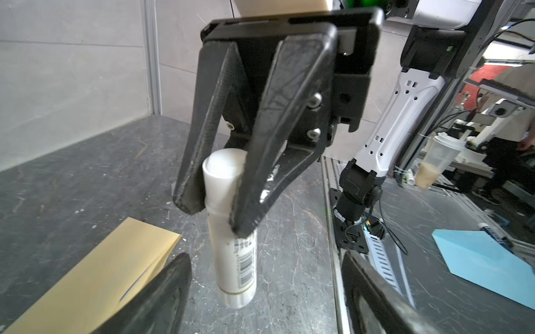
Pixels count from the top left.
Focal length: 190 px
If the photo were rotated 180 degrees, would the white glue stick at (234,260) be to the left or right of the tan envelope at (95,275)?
left
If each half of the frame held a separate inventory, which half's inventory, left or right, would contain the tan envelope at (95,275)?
left
